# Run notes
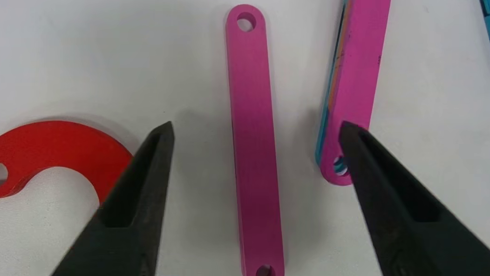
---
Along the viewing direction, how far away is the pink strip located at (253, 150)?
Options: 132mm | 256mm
132mm
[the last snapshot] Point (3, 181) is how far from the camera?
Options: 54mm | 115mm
115mm
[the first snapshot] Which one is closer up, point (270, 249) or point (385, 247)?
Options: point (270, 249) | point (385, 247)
point (385, 247)
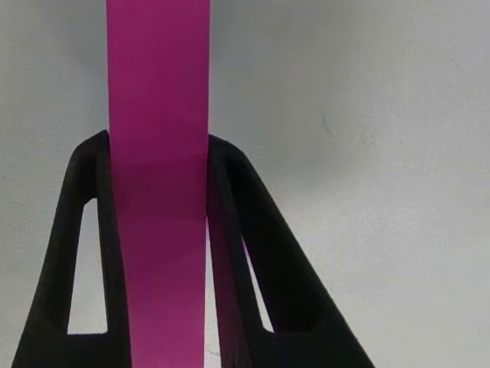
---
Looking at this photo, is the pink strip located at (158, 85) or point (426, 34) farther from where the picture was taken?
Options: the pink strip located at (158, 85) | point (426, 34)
point (426, 34)
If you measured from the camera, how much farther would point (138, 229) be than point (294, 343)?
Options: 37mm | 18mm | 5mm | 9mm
37mm
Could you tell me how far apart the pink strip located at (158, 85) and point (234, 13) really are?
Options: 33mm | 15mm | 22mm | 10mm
33mm
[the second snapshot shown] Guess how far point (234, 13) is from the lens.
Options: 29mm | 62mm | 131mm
131mm
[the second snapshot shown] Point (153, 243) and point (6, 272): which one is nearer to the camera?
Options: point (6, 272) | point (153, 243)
point (153, 243)
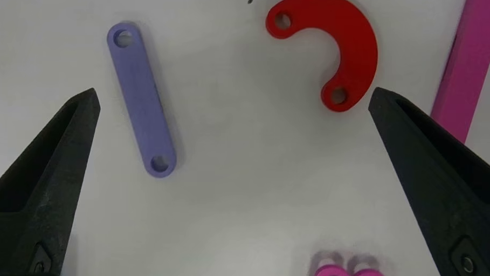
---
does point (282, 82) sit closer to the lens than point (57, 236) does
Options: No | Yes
No
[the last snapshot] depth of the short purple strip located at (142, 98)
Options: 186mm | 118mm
186mm
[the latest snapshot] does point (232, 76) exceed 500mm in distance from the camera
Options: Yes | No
No
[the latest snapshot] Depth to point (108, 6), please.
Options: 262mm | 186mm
186mm
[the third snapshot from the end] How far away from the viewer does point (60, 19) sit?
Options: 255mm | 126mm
126mm
